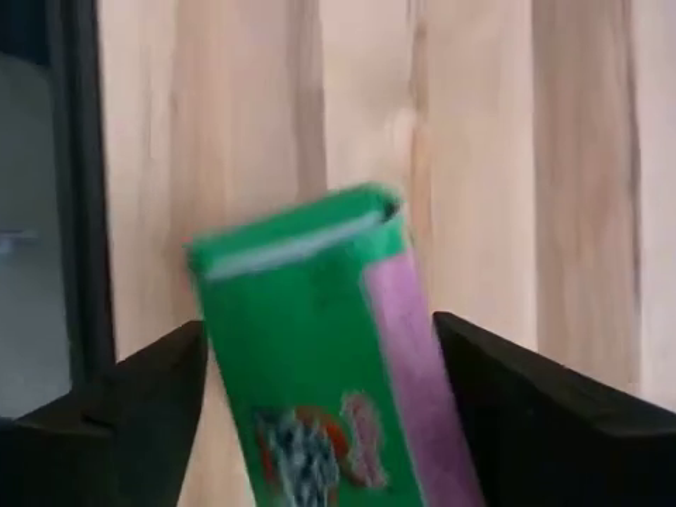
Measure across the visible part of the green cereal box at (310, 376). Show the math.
Physical span ≈ 3.5 cm
Endpoints: (228, 399), (437, 341)
Apparent span = √((437 − 228)² + (399 − 341)²) = 217 px
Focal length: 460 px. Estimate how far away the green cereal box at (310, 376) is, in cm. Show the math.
Distance = focal length × physical span / apparent span = 460 × 3.5 / 217 = 7.4 cm
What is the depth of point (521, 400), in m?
0.072
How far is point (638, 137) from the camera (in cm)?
19.1
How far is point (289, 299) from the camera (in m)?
0.070
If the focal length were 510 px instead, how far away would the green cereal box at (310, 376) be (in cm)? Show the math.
Distance = focal length × physical span / apparent span = 510 × 3.5 / 217 = 8.2 cm
